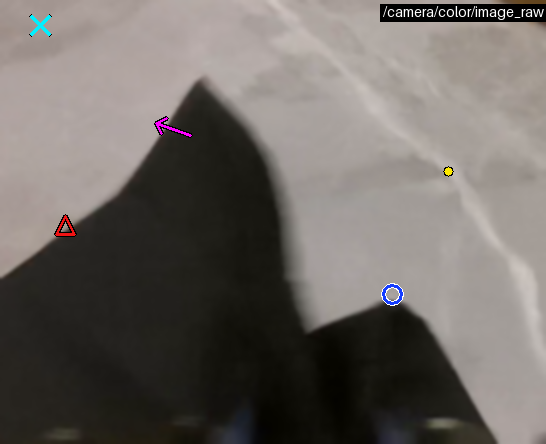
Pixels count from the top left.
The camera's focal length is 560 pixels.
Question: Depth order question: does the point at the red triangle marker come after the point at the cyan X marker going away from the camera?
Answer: no

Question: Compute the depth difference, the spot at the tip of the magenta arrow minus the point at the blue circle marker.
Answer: The spot at the tip of the magenta arrow is farther by 5.5cm.

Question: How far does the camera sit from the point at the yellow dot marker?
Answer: Around 21.1cm.

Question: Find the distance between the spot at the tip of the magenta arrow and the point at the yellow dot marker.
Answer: 12.0cm or so.

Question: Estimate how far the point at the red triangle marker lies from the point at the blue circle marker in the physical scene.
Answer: Straight line: 12.1cm.

